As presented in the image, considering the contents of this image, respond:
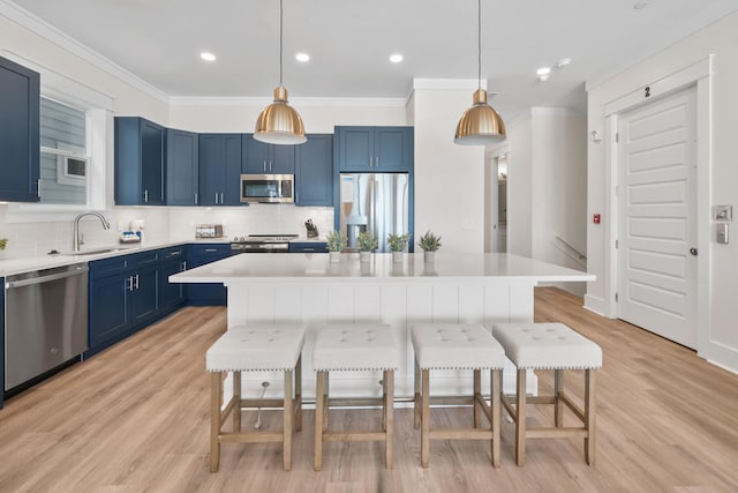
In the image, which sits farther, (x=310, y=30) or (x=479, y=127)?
(x=310, y=30)

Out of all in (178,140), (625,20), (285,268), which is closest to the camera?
(285,268)

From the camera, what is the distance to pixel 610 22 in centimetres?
346

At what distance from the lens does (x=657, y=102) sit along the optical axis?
3.85 m

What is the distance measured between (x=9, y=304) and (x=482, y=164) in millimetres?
4649

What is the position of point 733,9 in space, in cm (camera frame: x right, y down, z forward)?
(284, -184, 299)

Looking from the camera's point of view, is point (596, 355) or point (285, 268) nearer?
point (596, 355)

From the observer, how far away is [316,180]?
209 inches

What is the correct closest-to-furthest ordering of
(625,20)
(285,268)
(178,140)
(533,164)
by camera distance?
(285,268) → (625,20) → (178,140) → (533,164)

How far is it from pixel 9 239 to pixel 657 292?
596cm

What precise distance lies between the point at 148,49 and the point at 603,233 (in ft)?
18.0

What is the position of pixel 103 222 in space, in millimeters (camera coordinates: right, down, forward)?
(-2918, -266, 4219)

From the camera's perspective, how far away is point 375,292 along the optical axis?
2.41 meters

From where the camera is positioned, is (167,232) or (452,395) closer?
(452,395)

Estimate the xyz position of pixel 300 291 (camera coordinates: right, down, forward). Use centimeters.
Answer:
(-43, 28, 239)

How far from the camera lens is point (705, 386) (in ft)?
8.91

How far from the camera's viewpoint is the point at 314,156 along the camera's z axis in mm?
5273

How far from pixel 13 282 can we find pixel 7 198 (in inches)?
24.9

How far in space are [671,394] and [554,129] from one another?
4.55 meters

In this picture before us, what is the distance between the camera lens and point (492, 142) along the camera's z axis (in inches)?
108

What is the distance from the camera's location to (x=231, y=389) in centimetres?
241

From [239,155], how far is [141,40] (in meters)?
1.72

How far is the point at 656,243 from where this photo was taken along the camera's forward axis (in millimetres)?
3906
